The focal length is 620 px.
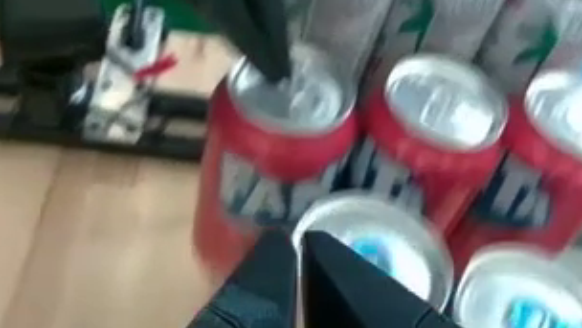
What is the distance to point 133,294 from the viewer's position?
47.6cm

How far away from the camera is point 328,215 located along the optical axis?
0.208 meters

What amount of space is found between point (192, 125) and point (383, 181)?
34.2 cm

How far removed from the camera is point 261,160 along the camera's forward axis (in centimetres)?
25.3

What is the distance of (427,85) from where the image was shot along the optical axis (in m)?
0.283

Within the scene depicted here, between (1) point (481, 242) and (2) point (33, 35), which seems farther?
(2) point (33, 35)

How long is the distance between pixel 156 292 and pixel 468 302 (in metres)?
0.330

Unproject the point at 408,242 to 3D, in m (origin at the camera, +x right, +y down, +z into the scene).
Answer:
(0.038, 0.026, 0.207)

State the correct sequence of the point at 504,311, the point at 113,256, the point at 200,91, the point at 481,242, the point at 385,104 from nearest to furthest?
the point at 504,311 → the point at 385,104 → the point at 481,242 → the point at 113,256 → the point at 200,91

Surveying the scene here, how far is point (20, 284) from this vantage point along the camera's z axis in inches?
18.13

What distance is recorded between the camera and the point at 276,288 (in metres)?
0.081

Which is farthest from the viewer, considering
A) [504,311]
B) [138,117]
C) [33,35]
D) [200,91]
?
[200,91]

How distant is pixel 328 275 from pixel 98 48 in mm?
447

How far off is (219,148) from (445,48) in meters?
0.132

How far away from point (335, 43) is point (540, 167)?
0.111 meters

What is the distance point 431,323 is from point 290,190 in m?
0.193

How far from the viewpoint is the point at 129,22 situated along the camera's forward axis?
640 mm

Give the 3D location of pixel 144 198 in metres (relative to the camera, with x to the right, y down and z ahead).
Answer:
(-0.128, 0.030, 0.536)

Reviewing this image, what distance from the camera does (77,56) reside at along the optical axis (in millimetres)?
481

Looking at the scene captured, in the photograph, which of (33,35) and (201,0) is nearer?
(201,0)

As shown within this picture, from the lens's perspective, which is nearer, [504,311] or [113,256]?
[504,311]

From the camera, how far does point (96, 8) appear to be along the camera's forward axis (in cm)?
45.9

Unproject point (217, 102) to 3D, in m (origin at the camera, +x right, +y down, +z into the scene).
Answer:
(-0.032, -0.026, 0.264)
